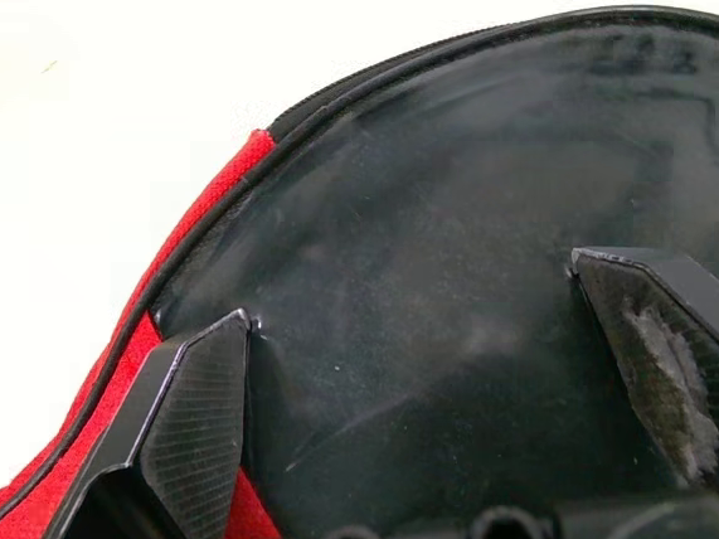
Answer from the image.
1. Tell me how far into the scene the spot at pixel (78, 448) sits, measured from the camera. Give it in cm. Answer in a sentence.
Relative to the camera, the spot at pixel (78, 448) sits at a depth of 8.6 centimeters.
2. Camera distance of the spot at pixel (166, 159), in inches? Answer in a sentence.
Looking through the camera, the spot at pixel (166, 159) is about 5.5 inches away.
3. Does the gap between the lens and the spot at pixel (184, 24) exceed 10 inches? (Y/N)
N
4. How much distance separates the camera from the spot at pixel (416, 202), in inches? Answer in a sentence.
The camera sees the spot at pixel (416, 202) at a depth of 4.2 inches.
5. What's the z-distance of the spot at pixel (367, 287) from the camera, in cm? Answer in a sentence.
The spot at pixel (367, 287) lies at roughly 10.1 centimeters from the camera.
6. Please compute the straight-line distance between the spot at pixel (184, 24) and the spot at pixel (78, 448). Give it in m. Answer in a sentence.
The vector from the spot at pixel (184, 24) to the spot at pixel (78, 448) has a length of 0.136 meters.
